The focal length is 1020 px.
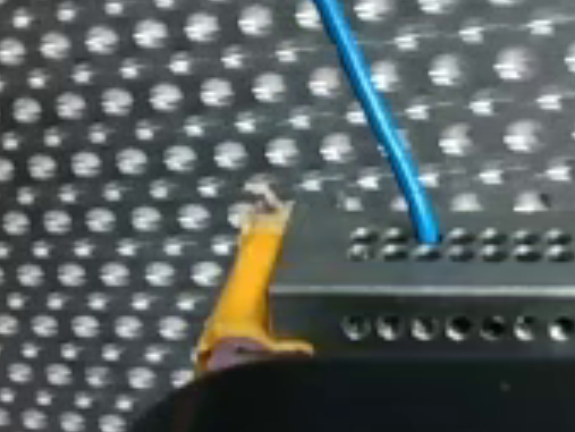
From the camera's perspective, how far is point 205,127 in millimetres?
332

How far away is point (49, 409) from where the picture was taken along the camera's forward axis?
41.9 cm

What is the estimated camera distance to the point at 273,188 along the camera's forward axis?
32.4 centimetres

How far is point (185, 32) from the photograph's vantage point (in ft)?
1.061

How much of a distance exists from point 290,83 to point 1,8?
0.112 m

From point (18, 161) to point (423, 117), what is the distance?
0.160m

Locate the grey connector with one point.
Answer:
(450, 260)

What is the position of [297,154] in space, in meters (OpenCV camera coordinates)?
(0.003, -0.019, 0.316)

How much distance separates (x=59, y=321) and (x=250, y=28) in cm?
14.8

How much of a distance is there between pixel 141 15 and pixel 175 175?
52 mm

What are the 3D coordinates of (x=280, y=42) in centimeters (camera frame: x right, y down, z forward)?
(-0.2, -5.1, 30.6)

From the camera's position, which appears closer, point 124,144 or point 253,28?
point 253,28

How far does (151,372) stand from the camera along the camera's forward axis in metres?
0.383

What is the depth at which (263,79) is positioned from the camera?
1.032ft

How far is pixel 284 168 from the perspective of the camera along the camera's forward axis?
1.052 ft

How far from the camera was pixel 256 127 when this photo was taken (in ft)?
1.055

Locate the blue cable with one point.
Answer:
[328,5]
